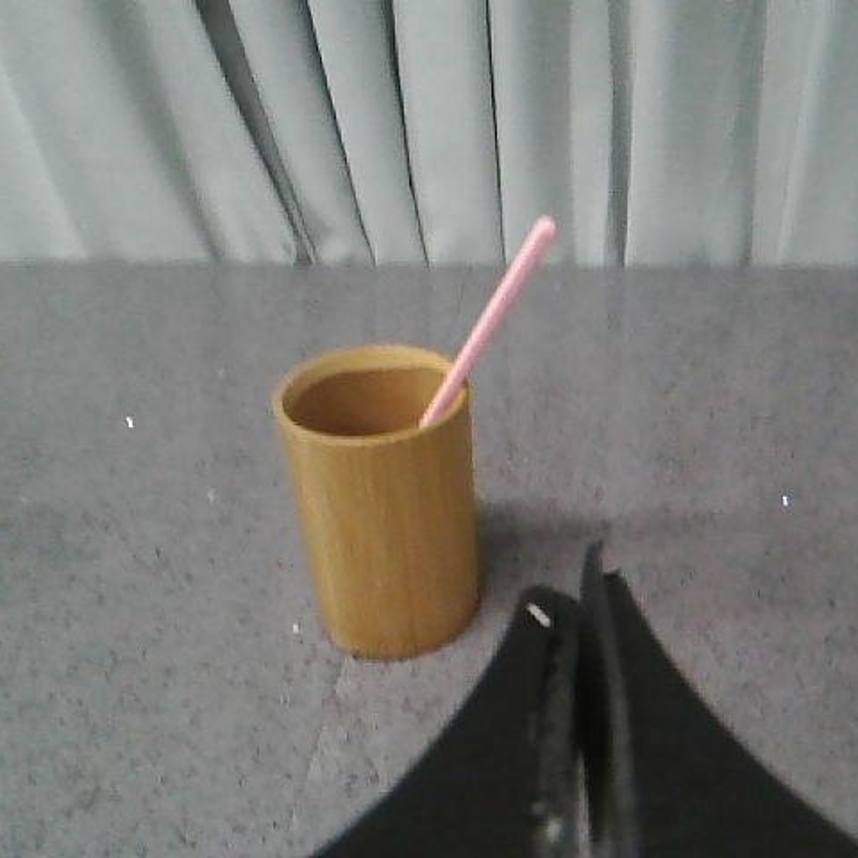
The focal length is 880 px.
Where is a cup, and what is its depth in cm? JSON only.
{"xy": [383, 487], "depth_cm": 35.7}
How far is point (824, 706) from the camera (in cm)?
39.6
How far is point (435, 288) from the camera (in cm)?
75.7
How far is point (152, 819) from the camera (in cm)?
35.6
